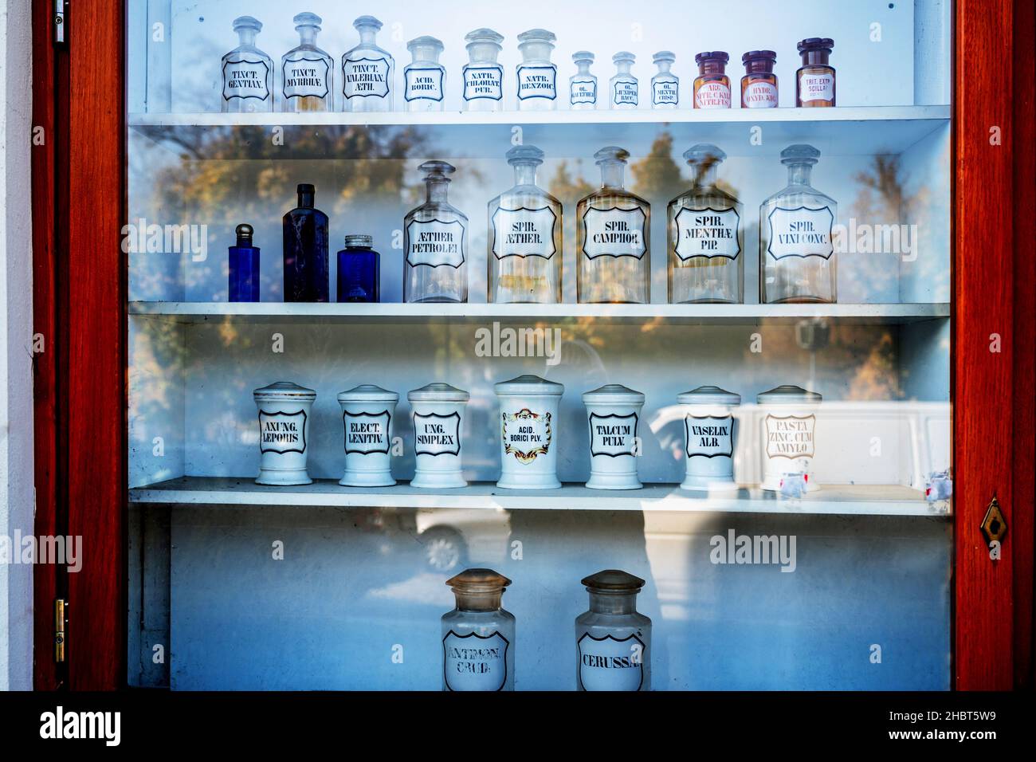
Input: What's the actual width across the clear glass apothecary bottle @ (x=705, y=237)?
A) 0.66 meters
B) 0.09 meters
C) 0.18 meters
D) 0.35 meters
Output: B)
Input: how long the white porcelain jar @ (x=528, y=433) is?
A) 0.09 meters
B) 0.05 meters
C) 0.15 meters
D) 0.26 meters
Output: C)
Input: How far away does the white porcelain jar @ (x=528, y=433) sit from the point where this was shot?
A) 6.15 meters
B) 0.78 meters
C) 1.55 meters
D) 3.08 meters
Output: C)
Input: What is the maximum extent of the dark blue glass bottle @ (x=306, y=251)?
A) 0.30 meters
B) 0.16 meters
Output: B)
